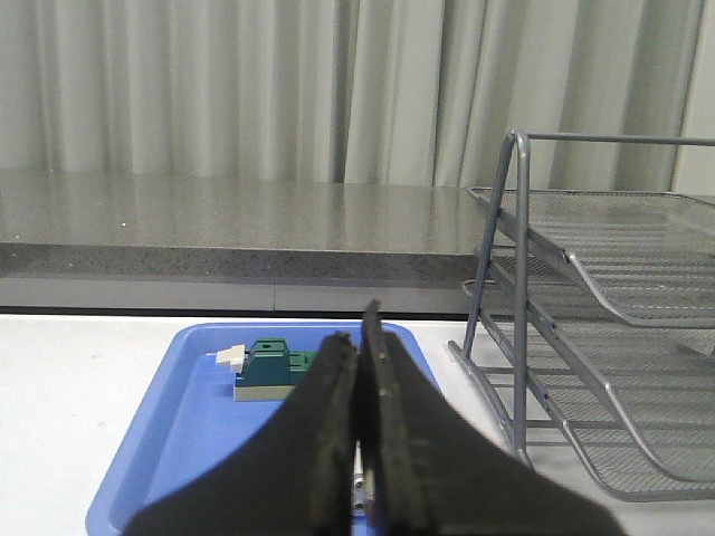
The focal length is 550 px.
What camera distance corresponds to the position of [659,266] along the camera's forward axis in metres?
0.49

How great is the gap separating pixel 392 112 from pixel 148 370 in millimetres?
916

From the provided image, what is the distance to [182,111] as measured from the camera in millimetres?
1291

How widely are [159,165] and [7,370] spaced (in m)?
0.82

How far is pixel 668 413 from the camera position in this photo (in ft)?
1.68

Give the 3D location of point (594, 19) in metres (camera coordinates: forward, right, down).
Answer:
(1.315, 0.563, -0.533)

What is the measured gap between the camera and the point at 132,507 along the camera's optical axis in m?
0.37

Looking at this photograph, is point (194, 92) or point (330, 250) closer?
point (330, 250)

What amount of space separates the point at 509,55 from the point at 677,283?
1.00m

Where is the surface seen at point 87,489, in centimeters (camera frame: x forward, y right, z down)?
(40.9, -20.0, 18.2)

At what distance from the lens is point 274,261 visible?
71.5 centimetres

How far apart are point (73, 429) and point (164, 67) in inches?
38.74

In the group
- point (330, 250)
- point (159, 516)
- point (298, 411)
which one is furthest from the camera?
point (330, 250)

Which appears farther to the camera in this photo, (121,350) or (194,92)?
(194,92)

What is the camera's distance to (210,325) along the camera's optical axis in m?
0.62

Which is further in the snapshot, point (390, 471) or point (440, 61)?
point (440, 61)

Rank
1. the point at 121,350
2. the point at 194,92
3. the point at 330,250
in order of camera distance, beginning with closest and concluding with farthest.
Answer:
the point at 121,350 < the point at 330,250 < the point at 194,92

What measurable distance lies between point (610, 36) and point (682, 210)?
2.753ft

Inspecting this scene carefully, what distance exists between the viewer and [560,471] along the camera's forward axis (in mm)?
459

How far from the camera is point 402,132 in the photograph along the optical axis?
1333mm

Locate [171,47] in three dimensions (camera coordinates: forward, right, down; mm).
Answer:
(1252, -424, -444)

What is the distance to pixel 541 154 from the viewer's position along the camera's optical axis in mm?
1395

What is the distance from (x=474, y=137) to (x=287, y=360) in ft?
3.21
